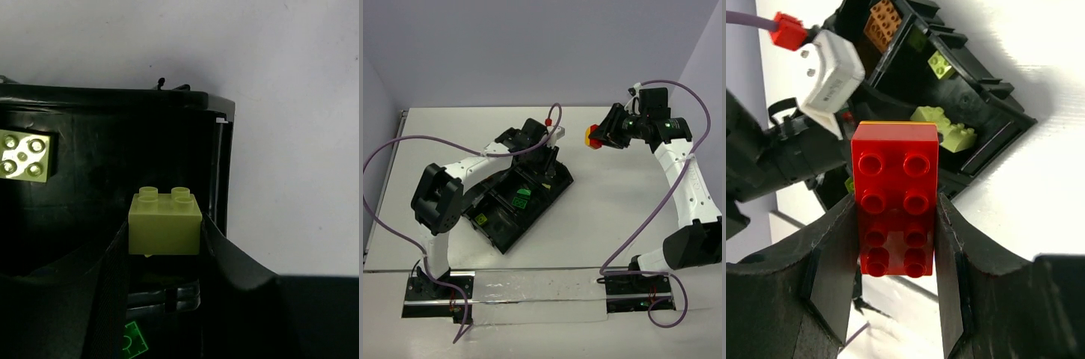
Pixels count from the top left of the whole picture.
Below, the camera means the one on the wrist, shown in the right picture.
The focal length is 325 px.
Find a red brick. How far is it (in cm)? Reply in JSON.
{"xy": [895, 173], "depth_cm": 12.7}
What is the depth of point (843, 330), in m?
0.107
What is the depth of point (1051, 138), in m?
0.365
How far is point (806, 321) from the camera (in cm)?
7.2
